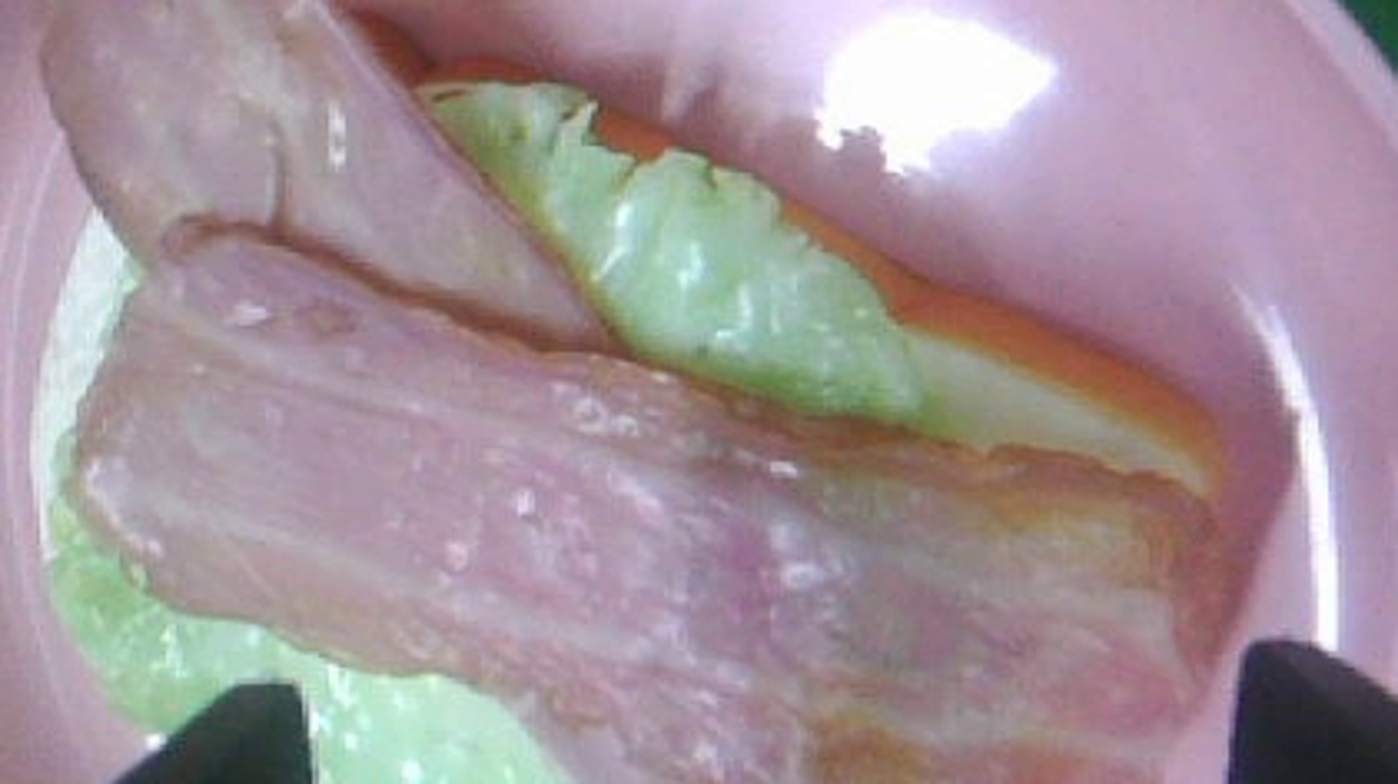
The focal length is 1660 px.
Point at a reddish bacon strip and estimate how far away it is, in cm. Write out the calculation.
Pixel: (835, 626)
Opposite edges: (85, 413), (1188, 710)
Span in the image = sqrt((1188 - 85)**2 + (710 - 413)**2) = 1142 px
Physical span ~ 13.0 cm
Depth = focal length * physical span / span in the image = 1660 * 13.0 / 1142 = 18.9 cm
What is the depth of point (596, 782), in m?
0.19
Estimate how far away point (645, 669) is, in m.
0.18
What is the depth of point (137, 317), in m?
0.19
